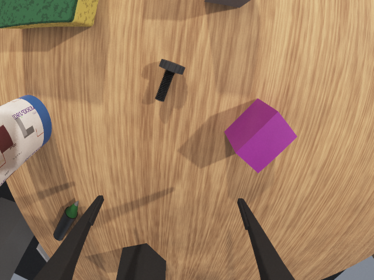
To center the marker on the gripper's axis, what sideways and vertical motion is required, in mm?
left: 140 mm / down: 76 mm
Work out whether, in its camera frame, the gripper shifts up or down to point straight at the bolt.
up
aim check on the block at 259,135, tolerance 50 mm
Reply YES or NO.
NO
